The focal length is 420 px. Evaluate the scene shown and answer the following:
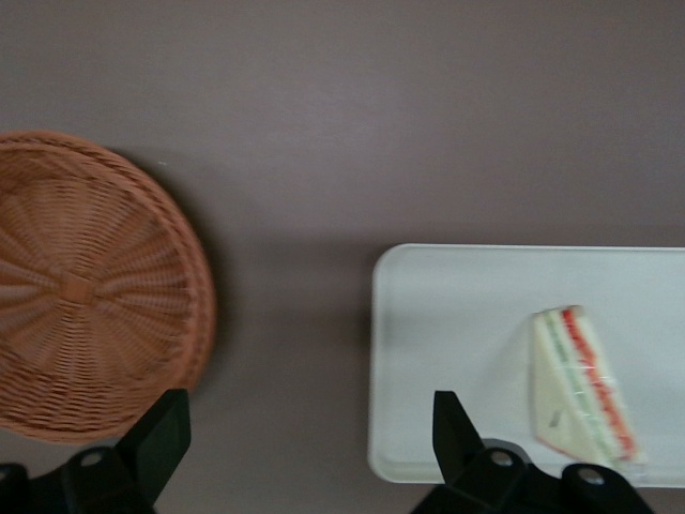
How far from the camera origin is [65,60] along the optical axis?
382 mm

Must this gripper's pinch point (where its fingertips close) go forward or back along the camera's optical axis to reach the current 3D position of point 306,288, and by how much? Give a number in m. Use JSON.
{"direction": "forward", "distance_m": 0.257}

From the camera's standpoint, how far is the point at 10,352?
425 mm

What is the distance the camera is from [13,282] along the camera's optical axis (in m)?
0.413

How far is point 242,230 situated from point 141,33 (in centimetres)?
19.9

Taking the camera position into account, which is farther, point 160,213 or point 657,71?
point 657,71

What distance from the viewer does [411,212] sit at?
0.404m

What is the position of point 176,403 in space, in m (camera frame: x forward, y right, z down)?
(0.136, -0.056, 0.046)

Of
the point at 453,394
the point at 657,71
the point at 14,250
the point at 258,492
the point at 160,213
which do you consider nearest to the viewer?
the point at 453,394

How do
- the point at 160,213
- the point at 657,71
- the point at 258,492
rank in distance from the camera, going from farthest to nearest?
the point at 258,492 → the point at 657,71 → the point at 160,213

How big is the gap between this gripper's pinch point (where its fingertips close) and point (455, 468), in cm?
6.4

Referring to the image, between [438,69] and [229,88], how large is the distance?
19.3 centimetres

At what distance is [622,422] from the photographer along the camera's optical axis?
0.342 m

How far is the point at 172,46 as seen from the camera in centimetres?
37.8

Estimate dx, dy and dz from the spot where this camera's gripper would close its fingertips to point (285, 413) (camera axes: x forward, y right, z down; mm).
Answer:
(286, -53, 112)

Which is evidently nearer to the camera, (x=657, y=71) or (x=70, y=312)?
(x=657, y=71)

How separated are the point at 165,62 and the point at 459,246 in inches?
12.87

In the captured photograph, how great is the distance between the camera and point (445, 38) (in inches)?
14.69

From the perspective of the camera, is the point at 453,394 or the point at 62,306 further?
the point at 62,306

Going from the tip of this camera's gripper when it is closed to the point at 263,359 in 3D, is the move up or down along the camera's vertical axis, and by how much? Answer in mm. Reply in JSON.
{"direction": "down", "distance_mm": 49}

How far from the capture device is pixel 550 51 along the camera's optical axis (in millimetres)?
374

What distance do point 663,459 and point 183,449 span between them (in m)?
0.526

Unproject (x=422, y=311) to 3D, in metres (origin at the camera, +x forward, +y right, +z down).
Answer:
(0.422, 0.078, 0.049)

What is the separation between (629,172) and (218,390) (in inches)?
18.40

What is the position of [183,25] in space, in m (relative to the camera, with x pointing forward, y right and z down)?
(0.374, -0.147, -0.216)

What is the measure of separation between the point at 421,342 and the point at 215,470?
0.897ft

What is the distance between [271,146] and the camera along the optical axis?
394 millimetres
